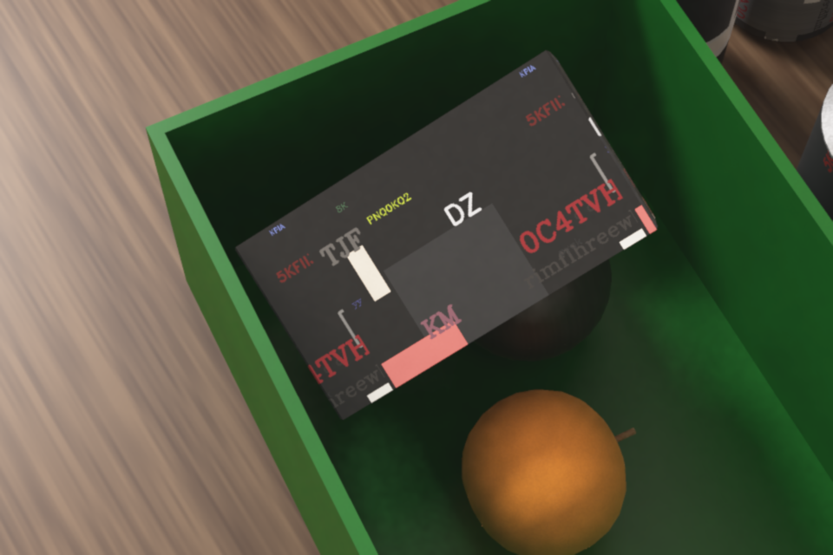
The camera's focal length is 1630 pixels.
Operator: Depth estimate for the box seen at [447, 235], please. (Unit: cm) Digits only.
Robot: 55.8
Operator: Is the point at [648, 246] less than 100 centimetres out from the lens?
Robot: yes
Operator: How far apart are the box seen at [447, 235] and the point at [665, 324] in real space, point to point? (Unit: cm) Digits only.
Robot: 15.8
Operator: The point at [568, 554] closer than 48 centimetres to the lens?
Robot: no
